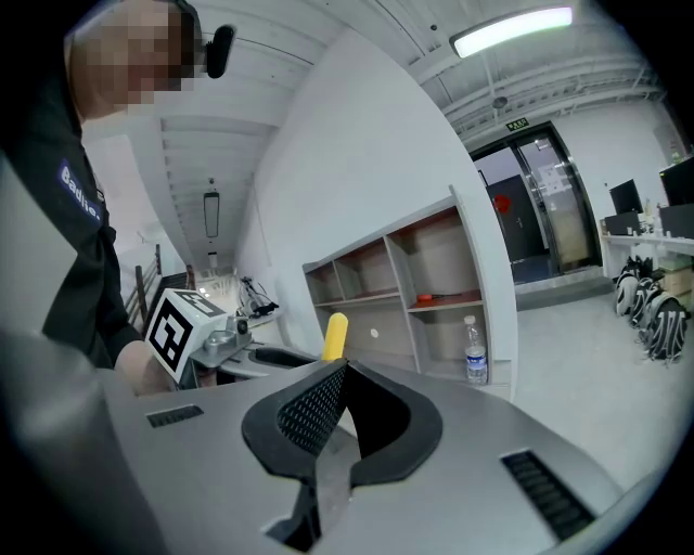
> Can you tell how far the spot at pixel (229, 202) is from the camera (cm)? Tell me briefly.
It's roughly 203.8 centimetres from the lens.
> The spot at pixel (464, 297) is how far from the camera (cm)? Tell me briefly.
It's about 44.1 centimetres away.
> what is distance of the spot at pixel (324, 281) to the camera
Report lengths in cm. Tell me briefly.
About 103.4 centimetres.
